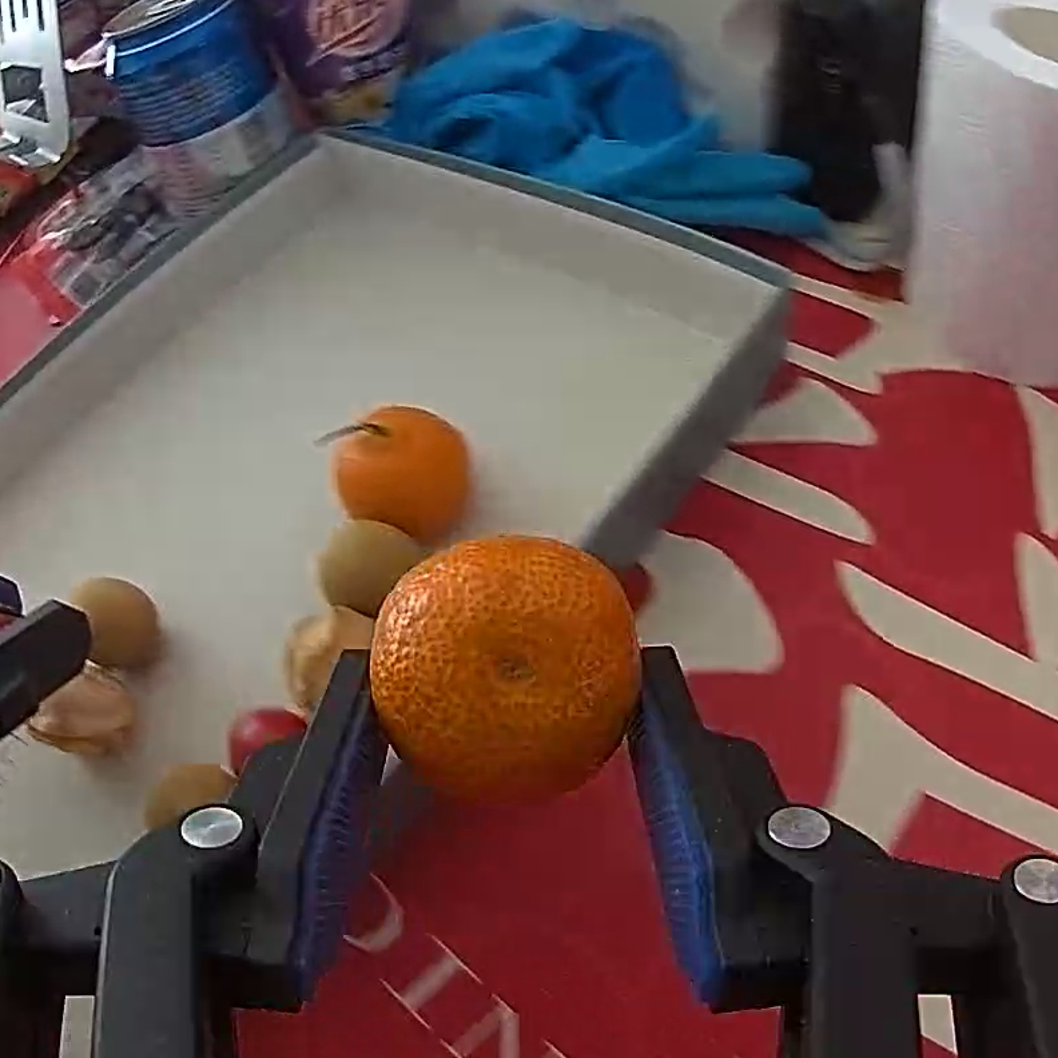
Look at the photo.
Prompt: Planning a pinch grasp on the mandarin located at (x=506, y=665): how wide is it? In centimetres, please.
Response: 3.6 cm

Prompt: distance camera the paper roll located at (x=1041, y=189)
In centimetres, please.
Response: I'd estimate 16.9 cm.

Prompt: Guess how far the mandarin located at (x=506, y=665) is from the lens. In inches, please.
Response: I'd estimate 4.0 in.

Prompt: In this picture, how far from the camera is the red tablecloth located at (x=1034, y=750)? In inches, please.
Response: I'd say 6.0 in.

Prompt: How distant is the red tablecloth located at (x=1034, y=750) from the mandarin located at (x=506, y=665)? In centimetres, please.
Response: My estimate is 13.7 cm.

